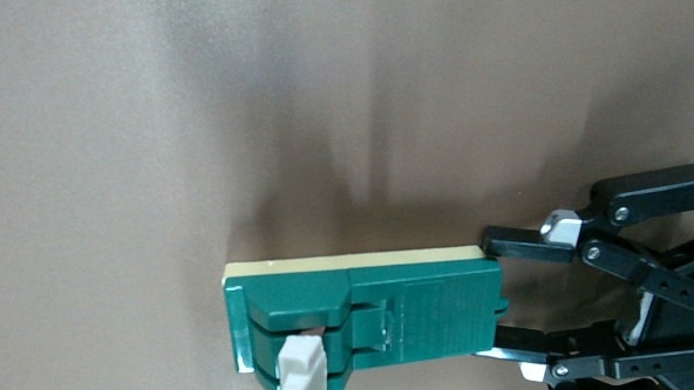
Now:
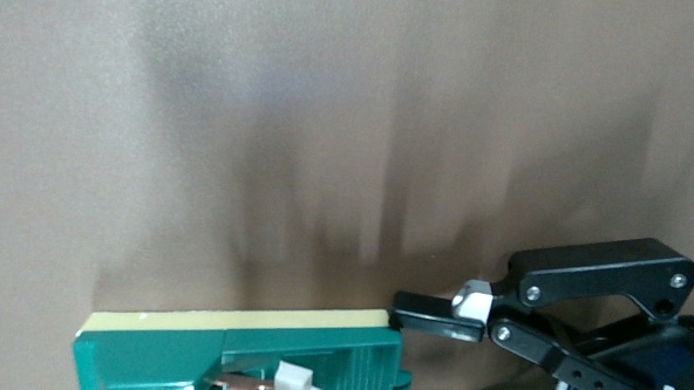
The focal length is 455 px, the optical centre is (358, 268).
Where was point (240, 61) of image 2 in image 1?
[350, 26]
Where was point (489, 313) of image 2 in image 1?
[578, 236]
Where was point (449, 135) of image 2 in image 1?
[533, 78]
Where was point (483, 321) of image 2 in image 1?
[573, 244]
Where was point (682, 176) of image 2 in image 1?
out of view
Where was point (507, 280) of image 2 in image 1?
[591, 207]
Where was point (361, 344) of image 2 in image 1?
[466, 273]
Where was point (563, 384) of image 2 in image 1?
[648, 297]
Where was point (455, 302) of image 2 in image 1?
[544, 231]
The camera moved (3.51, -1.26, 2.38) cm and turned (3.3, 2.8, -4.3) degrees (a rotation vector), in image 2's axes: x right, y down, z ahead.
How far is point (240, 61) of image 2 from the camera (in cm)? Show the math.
Same point in image 1: (350, 26)
Lens distortion: small
Without the rotation = (350, 26) rotated by (-3.3, -2.8, 4.3) degrees = (345, 58)
Parallax in x = 345 - 240 = 105 px
Pixels from centre = 345 - 358 = -13 px
Depth = (focal length * move right - pixels from centre * move ahead) / parallax = (455 * 3.51 - (-13) * 2.38) / 105 = (1597.05 - (-30.94)) / 105 = 1627.99 / 105 = 15.5 cm
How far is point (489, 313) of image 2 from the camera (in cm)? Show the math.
Same point in image 1: (578, 236)
Lens distortion: small
Without the rotation = (578, 236) rotated by (-3.3, -2.8, 4.3) degrees = (552, 278)
Parallax in x = 552 - 489 = 63 px
Pixels from centre = 552 - 358 = 194 px
Depth = (focal length * move right - pixels from centre * move ahead) / parallax = (455 * 3.51 - 194 * 2.38) / 63 = (1597.05 - 461.72) / 63 = 1135.33 / 63 = 18.0 cm
